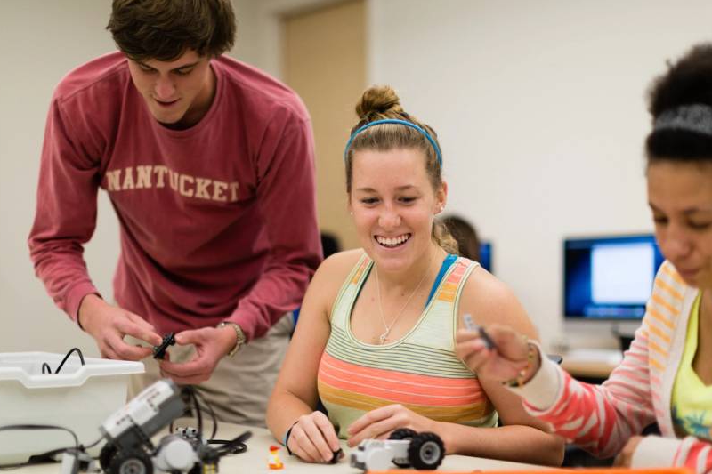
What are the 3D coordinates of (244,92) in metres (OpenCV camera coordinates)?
(-0.28, -0.37, 1.98)

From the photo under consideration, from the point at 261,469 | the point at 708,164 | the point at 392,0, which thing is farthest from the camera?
the point at 392,0

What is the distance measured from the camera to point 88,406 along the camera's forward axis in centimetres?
143

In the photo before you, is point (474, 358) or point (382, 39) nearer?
point (474, 358)

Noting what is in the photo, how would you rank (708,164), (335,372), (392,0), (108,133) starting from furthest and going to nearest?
(392,0) → (108,133) → (335,372) → (708,164)

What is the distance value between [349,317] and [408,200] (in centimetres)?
28

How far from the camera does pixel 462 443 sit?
1.39 m

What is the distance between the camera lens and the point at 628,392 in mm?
1361

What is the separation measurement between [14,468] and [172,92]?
826 mm

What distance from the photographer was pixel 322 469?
1309 millimetres

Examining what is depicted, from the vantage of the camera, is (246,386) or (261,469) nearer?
(261,469)

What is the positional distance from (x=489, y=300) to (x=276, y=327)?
0.80 meters

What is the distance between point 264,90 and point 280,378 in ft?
2.46

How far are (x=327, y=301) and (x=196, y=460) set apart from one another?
601 mm

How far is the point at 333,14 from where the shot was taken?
4.85 meters

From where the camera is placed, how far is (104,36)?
4309mm

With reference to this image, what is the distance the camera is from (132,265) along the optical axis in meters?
2.11

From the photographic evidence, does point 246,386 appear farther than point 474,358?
Yes

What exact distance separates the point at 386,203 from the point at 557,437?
57cm

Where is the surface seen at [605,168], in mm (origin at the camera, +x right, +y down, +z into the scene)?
(1192, -327, 3697)

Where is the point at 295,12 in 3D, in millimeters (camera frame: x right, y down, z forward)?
(-390, -1443, 5036)

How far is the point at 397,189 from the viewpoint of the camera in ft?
5.31

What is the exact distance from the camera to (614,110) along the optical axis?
368 cm
